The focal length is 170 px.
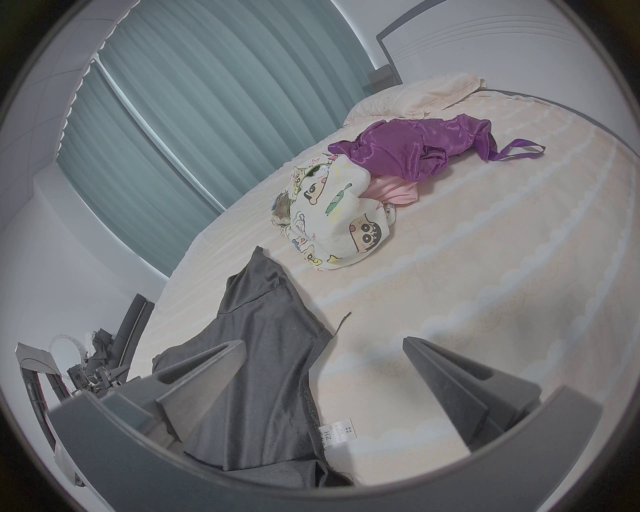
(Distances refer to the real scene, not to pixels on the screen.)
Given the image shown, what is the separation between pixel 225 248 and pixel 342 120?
1.360 m

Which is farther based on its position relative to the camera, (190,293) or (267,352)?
(190,293)

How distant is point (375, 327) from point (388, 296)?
0.034 meters

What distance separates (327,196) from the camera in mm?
228

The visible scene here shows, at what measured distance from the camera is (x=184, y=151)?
3.666 ft

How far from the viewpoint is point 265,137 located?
3.915ft

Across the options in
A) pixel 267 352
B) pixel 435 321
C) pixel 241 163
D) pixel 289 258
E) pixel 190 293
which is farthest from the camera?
pixel 241 163

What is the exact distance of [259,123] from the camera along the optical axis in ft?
3.661

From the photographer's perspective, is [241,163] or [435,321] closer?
[435,321]

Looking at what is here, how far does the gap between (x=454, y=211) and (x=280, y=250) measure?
0.303 m

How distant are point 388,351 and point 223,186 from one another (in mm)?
1742

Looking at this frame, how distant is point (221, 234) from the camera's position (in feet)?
2.514

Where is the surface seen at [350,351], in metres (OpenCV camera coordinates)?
(0.030, 0.093, 0.154)

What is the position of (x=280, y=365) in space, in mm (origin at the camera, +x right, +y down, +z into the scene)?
(-45, 125, 175)

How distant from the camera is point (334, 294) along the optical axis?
0.208 meters

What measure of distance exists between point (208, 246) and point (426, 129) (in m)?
0.935

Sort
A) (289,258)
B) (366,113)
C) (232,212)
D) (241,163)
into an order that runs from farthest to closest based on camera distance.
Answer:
(241,163), (232,212), (366,113), (289,258)

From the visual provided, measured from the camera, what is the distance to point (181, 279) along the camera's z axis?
74.4cm

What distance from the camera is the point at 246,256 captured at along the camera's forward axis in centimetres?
42.6

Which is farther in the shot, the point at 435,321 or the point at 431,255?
the point at 431,255

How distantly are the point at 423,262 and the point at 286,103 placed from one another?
1.512 metres

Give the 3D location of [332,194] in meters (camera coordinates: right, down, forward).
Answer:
(0.017, -0.083, 0.225)

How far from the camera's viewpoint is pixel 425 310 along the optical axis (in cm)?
14.1
